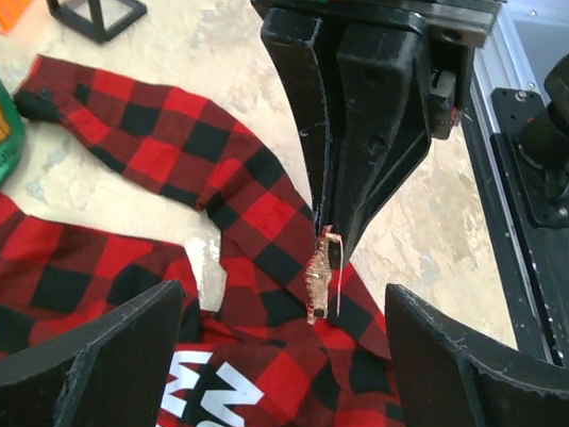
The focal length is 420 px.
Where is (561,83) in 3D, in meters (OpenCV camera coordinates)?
(0.274, -0.129, 0.397)

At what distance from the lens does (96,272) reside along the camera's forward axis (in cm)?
35.5

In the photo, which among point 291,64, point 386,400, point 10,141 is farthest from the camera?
point 10,141

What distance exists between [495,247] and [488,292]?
6.2 cm

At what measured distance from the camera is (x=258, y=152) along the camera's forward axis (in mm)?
419

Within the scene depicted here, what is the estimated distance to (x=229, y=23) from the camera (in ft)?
1.719

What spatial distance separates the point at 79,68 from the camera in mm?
424

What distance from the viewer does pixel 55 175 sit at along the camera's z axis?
0.394 m

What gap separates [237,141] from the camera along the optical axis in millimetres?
427

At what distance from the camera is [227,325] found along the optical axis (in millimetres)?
331

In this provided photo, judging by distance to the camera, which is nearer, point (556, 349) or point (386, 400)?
point (386, 400)

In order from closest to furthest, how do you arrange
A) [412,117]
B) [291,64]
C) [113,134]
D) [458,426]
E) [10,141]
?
[458,426] < [291,64] < [412,117] < [10,141] < [113,134]

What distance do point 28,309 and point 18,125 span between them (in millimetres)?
170

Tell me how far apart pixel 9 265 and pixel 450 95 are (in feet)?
1.113

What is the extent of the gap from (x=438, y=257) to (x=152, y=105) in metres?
0.331

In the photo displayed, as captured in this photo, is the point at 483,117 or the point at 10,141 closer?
the point at 10,141

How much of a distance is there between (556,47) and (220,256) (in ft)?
1.951

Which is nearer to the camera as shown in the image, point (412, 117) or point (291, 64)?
point (291, 64)

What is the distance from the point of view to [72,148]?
0.409 metres

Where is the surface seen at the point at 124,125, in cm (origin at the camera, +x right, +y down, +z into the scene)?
(-15.9, -8.8, 42.4)

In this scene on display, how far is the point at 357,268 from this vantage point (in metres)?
0.394

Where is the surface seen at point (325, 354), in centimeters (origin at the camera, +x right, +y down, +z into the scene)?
(3.1, 10.6, 30.8)

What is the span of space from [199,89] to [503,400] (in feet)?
1.494
